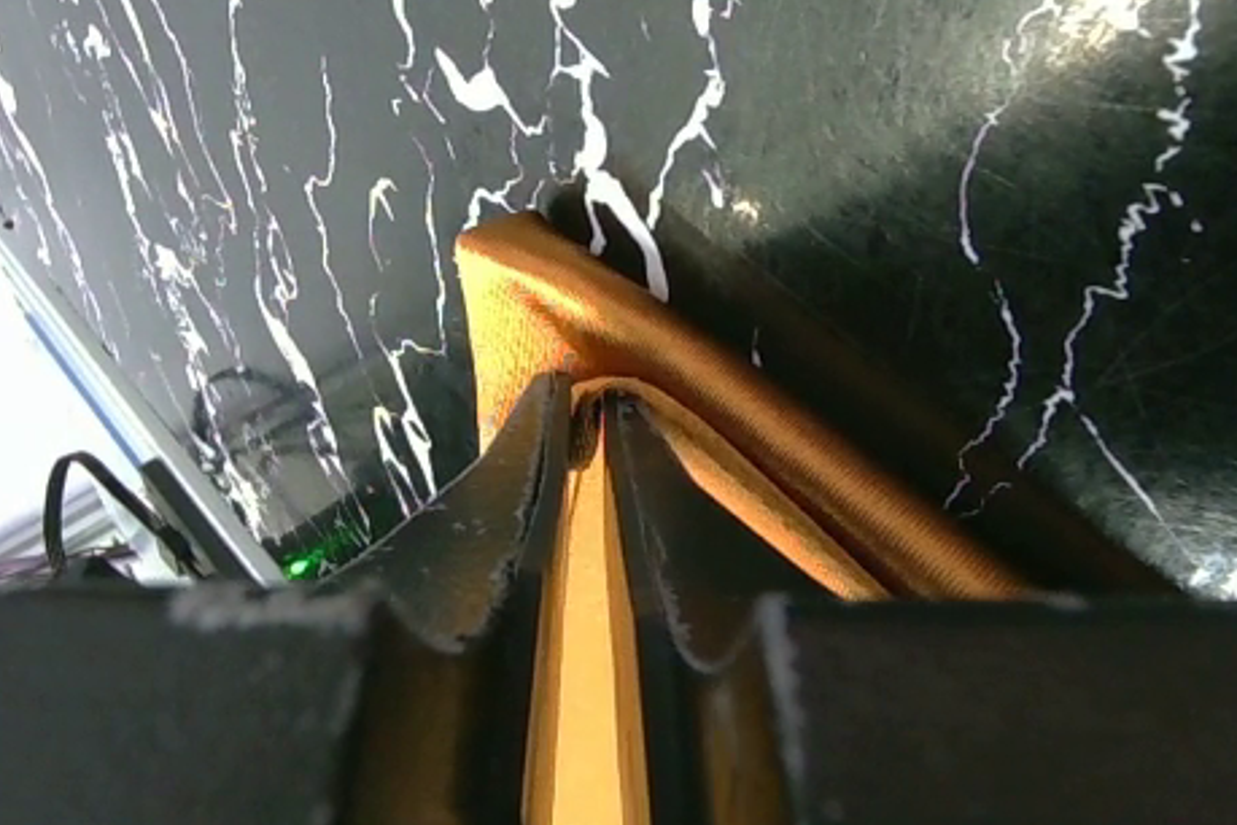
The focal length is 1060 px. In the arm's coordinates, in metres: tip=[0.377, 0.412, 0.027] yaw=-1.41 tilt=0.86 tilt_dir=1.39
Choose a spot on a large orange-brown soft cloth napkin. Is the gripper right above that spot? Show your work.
Large orange-brown soft cloth napkin: pixel (545, 308)
Where the gripper would land: (583, 405)
Gap right in the image ~ -0.008 m
Gap up in the image ~ 0.011 m
Image right, in the arm's axes = (cos(yaw), sin(yaw)) = (cos(-1.41), sin(-1.41)) = (0.160, -0.987)
Image up, in the arm's axes = (-sin(yaw), cos(yaw)) = (0.987, 0.160)
Move = gap right * image right + gap up * image up = -0.008 * (0.160, -0.987) + 0.011 * (0.987, 0.160) = (0.010, 0.010) m
Target = tip + move = (0.377, 0.412) + (0.010, 0.010) = (0.387, 0.422) m
Distance to move = sqrt(0.010**2 + 0.010**2) = 0.014 m
Lined up (within 0.02 m)? 0.014 < 0.02, so yes
